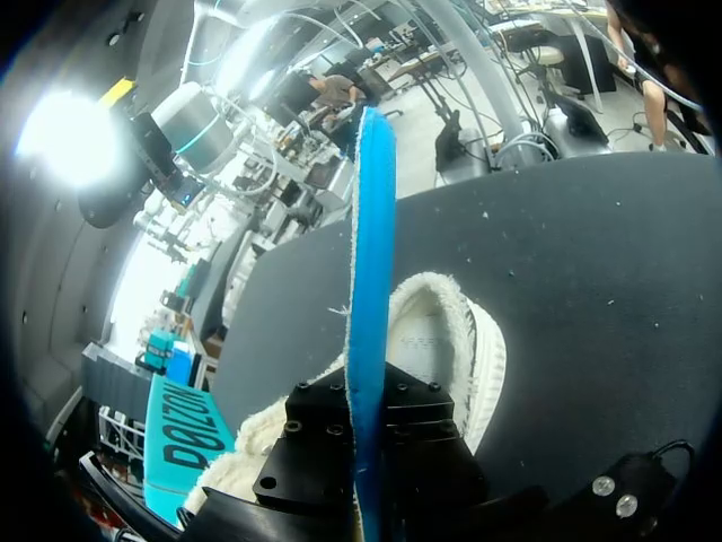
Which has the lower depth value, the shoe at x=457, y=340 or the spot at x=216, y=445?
The shoe at x=457, y=340.
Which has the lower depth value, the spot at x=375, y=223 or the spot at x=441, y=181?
The spot at x=375, y=223.
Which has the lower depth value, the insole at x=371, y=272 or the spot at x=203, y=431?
The insole at x=371, y=272.
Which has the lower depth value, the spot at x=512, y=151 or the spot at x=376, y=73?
The spot at x=512, y=151.
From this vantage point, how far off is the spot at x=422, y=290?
0.129 meters.
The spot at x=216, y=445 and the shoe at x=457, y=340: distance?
0.365 meters.
